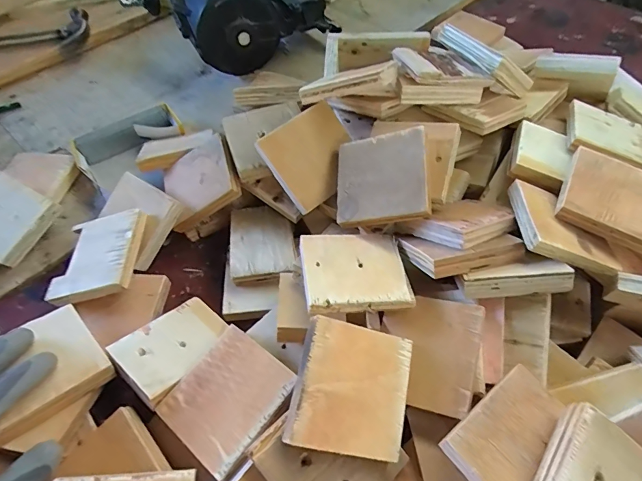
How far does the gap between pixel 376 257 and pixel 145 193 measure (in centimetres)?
26.6

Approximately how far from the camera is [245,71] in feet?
2.12

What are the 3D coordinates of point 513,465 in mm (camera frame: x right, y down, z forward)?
(130, 152, 266)

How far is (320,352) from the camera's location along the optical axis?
30.4 centimetres

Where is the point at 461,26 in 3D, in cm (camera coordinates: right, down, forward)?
(23.5, -35.7, 66.4)

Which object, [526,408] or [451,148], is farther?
[451,148]

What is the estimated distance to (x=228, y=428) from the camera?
0.32 meters

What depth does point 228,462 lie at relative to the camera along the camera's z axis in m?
0.31

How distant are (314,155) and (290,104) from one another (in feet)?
0.28

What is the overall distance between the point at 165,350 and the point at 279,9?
51.2cm

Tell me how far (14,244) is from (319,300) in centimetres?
35.9

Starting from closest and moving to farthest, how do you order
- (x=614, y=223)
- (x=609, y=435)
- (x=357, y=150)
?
(x=609, y=435)
(x=614, y=223)
(x=357, y=150)

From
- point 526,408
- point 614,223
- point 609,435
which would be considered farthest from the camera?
point 614,223

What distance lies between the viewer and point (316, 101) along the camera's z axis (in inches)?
16.98

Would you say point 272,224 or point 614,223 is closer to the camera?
point 614,223

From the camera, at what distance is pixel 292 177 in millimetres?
425

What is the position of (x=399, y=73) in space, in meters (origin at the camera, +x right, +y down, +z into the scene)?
(0.087, -0.183, 0.442)

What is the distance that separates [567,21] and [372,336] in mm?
725

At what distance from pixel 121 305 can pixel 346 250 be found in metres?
0.23

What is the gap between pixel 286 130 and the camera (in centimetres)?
42.6

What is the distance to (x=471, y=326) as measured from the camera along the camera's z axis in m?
0.33

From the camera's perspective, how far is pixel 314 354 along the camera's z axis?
302 mm

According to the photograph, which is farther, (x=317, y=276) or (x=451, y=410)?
(x=317, y=276)
